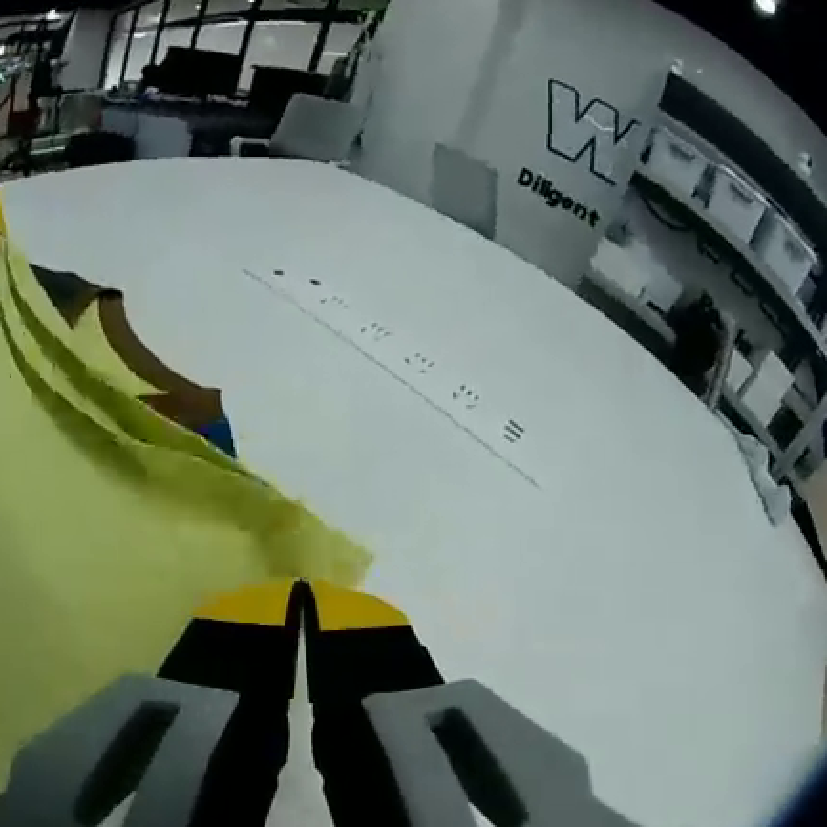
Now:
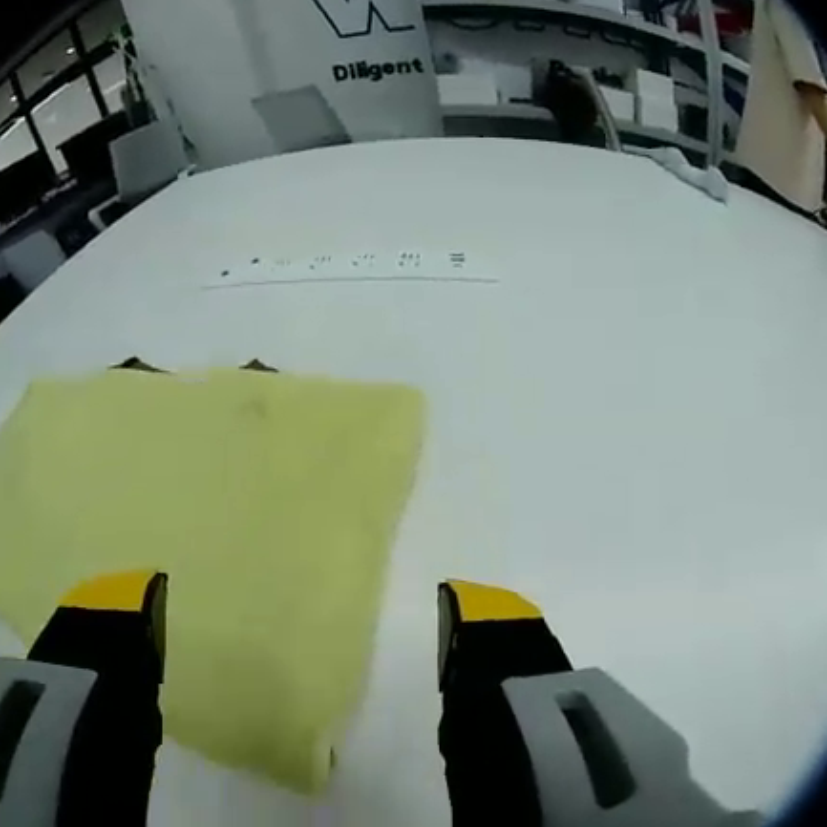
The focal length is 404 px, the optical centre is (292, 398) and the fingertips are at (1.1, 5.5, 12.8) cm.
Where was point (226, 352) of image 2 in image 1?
[201, 356]
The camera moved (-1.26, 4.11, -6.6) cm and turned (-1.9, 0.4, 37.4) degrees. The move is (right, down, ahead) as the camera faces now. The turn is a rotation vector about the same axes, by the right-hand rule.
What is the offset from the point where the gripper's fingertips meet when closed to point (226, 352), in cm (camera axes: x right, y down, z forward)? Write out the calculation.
Match in image 1: (201, 356)
Lens distortion: small
Corrected for the turn = (201, 356) rotated by (1.9, -0.4, -37.4) degrees = (187, 408)
Shift in y = 408 - 352 = 56 px
Pixels from centre = 408 - 398 = 10 px
Depth = (focal length * move down - pixels from centre * move ahead) / shift = (404 * 4.11 - 10 * (-6.6)) / 56 = (1660.44 - (-66)) / 56 = 1726.44 / 56 = 30.8 cm
Right of the camera: about -5.2 cm
Down from the camera: about -3.6 cm
Offset = (right, down, depth) - fingertips = (-5.2, -3.6, 30.8) - (1.1, 5.5, 12.8) = (-6.3, -9.1, 18.0) cm
Between the fingers? no
